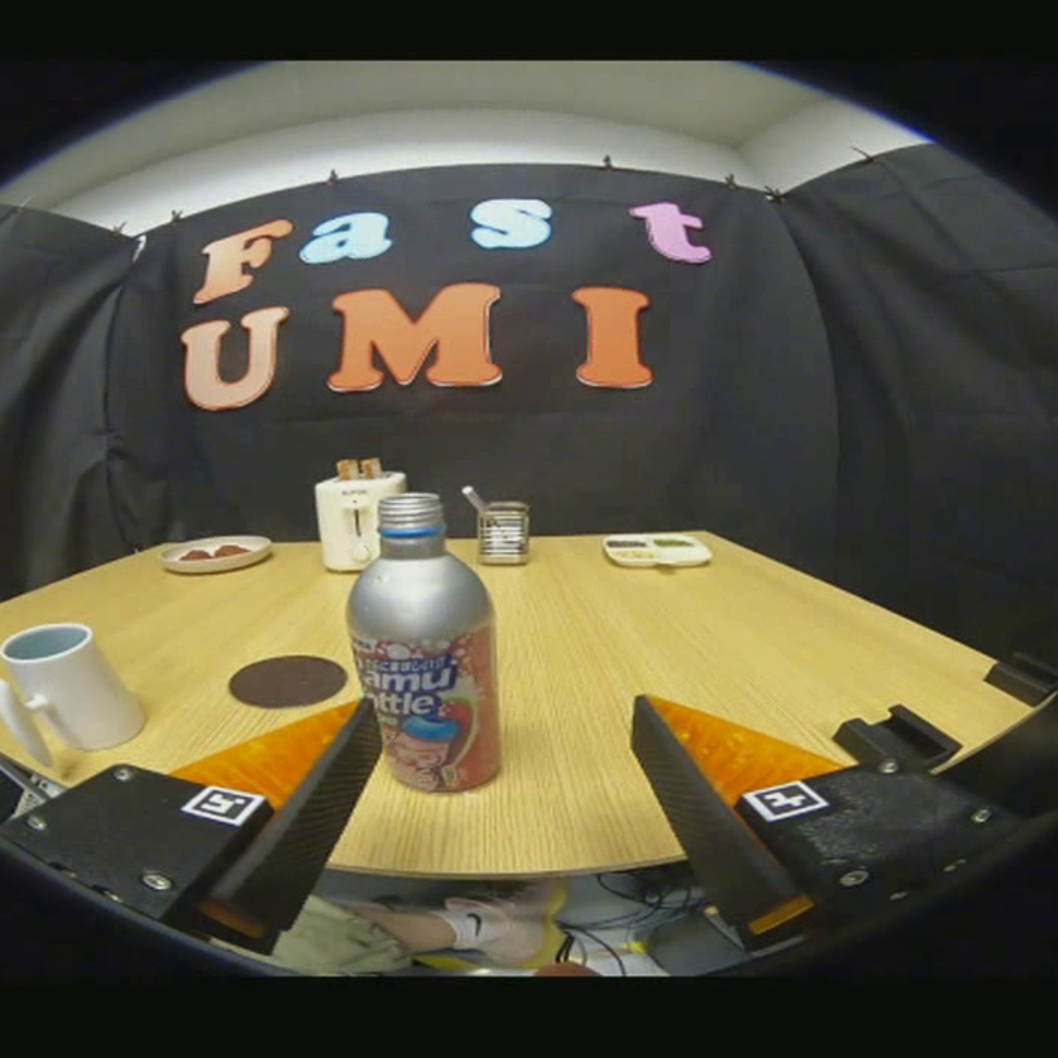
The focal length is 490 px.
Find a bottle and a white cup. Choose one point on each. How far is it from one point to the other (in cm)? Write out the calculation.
Bottle: pixel (415, 603), depth: about 18.4 cm
White cup: pixel (102, 723), depth: about 21.7 cm
Offset in the image plane: about 24.6 cm
Depth offset = 21.7 - 18.4 = 3.3 cm
Total distance = sqrt(offset in the image plane^2 + depth offset^2) = sqrt(24.6^2 + 3.3^2) = 24.8 cm
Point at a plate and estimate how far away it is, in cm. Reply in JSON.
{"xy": [243, 539], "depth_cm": 83.4}
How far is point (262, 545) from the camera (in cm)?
80.0
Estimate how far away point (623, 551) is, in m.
0.722
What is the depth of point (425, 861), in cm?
17.3
